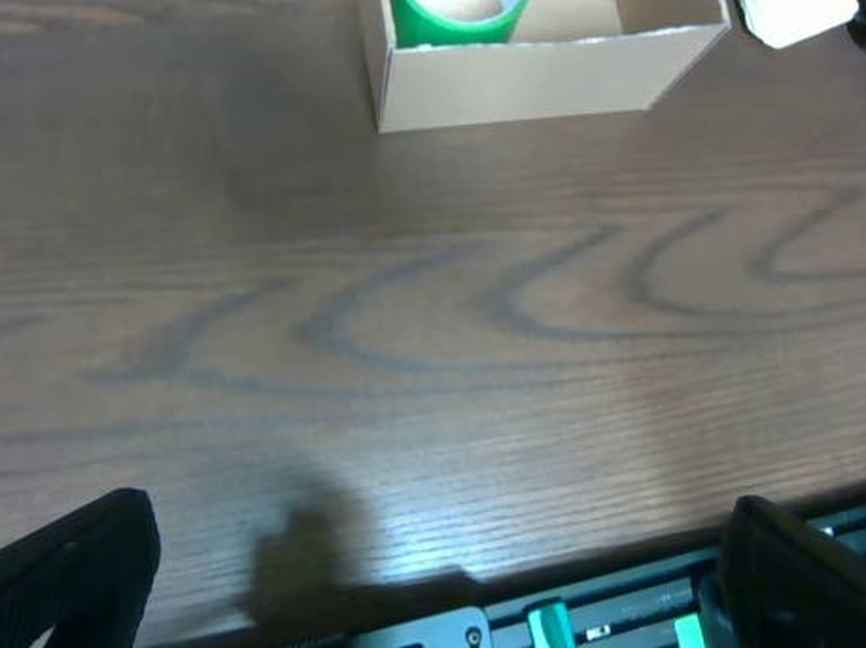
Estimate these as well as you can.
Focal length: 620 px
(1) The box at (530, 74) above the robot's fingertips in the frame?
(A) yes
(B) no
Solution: A
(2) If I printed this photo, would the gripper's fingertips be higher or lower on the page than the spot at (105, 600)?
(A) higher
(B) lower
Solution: A
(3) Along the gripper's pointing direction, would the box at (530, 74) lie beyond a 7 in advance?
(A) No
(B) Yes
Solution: B
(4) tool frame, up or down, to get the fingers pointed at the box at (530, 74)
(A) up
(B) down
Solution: A
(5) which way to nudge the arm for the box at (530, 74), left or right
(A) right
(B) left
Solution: A
